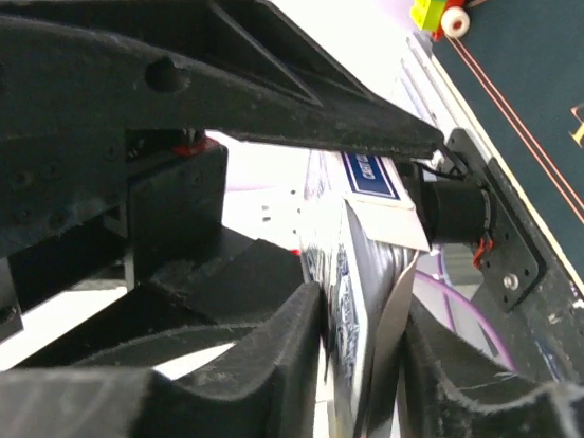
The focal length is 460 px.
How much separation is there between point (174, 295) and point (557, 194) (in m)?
0.311

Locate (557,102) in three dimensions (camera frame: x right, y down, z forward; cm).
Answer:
(21.0, -9.4, 34.0)

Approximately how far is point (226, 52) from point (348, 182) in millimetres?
55

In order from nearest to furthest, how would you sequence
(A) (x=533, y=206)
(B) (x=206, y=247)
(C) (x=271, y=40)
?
(C) (x=271, y=40), (B) (x=206, y=247), (A) (x=533, y=206)

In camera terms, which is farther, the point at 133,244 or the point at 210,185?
the point at 210,185

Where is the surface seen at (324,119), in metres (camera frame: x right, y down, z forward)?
(0.009, -0.027, 0.127)

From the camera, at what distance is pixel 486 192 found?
0.417m

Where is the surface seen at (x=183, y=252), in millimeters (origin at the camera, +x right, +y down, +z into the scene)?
(-39, 12, 177)

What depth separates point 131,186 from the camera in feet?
0.498

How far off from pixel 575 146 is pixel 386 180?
0.907 feet

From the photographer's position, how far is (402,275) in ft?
0.311

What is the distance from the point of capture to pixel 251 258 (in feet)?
0.581

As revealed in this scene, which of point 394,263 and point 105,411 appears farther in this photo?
point 394,263

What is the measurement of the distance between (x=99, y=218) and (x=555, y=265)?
0.330 m

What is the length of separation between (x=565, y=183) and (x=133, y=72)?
33.3cm

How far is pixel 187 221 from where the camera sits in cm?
17.7

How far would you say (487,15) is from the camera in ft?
1.428

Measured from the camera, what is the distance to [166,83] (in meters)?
0.114

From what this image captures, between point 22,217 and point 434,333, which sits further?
point 22,217

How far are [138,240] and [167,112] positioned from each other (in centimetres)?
5.9

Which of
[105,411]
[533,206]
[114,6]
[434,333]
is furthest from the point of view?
[533,206]

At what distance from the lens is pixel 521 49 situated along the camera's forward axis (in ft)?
1.263

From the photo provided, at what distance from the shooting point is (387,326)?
0.096m
